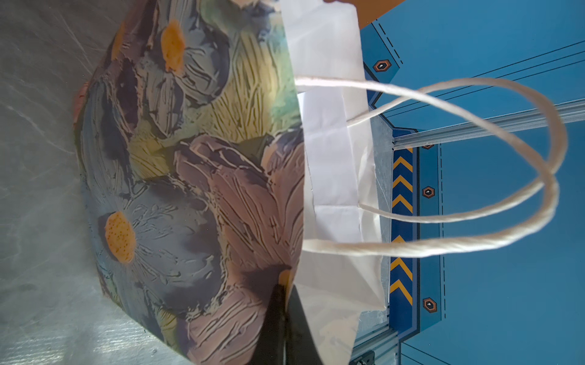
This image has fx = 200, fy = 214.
the flower-print paper bag @ 189,189 distance from viewpoint - 0.11 meters
